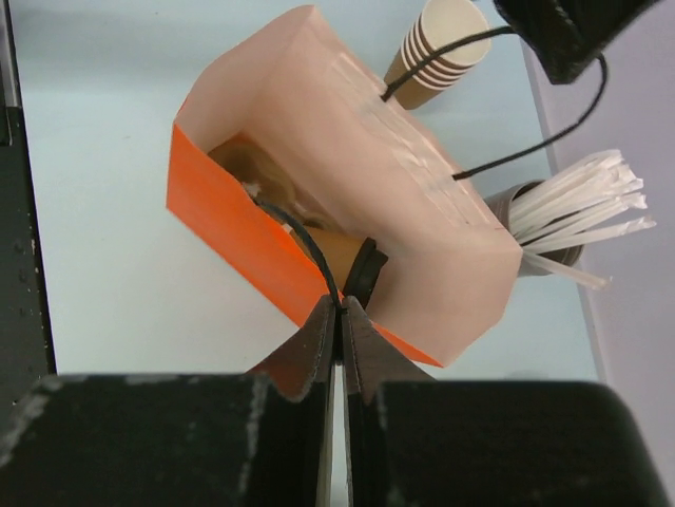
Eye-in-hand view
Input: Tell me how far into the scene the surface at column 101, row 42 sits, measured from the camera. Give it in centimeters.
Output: Estimated at 46.6 cm.
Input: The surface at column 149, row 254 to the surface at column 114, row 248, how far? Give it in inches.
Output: Somewhere around 1.4 in.
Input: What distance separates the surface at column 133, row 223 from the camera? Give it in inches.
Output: 17.8 in or so.
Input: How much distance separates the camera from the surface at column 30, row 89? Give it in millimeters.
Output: Roughly 438 mm.
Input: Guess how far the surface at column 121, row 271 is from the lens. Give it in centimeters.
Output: 44.2 cm.
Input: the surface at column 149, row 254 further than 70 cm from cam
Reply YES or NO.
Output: NO
